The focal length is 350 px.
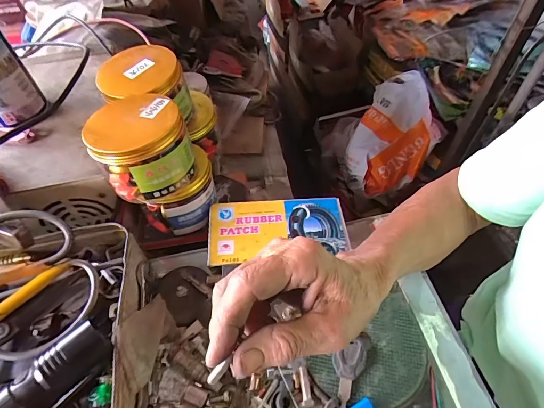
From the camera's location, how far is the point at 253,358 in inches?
7.31

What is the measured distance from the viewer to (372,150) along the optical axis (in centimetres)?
107.8

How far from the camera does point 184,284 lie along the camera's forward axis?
1.071 ft

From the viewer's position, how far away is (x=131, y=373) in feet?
0.85

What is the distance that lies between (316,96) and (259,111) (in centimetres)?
96.1

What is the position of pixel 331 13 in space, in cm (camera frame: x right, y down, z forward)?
(31.6, -100.9, 184.6)

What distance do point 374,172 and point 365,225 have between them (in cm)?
74.8

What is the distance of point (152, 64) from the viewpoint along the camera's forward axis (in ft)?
1.17

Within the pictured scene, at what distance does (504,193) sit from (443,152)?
905mm

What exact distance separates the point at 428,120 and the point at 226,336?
3.544 ft

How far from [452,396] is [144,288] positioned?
281mm

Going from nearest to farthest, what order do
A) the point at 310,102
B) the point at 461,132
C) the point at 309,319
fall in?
the point at 309,319 → the point at 461,132 → the point at 310,102

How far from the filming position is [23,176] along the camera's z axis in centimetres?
34.5

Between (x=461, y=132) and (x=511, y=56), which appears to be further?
(x=461, y=132)

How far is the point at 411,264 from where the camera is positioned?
0.30 m

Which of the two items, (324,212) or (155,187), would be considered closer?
(155,187)

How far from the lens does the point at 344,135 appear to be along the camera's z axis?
1.28 meters

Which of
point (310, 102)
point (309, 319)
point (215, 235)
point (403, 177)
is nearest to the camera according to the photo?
point (309, 319)

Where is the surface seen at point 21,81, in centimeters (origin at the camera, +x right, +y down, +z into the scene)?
(-26.6, -13.0, 37.0)

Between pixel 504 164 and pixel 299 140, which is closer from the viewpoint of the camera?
pixel 504 164

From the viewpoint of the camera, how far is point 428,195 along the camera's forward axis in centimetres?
34.8

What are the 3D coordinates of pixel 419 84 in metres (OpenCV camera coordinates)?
(0.461, -0.375, 1.094)

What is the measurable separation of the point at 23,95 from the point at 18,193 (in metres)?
0.12
